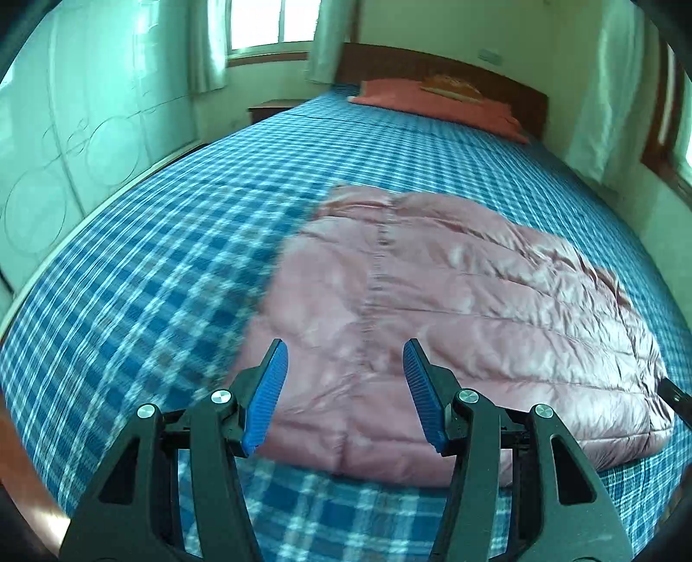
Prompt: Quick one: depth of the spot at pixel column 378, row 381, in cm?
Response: 16.1 cm, roughly.

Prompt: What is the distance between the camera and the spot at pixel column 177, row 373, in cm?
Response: About 18.7 cm.

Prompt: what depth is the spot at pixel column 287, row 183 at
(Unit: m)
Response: The depth is 0.414 m.

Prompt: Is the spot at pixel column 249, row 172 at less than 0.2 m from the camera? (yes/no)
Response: No.

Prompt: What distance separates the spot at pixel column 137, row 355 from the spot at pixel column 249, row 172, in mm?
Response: They're about 371 mm apart.

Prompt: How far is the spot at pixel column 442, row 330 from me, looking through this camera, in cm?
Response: Approximately 18.4 cm.

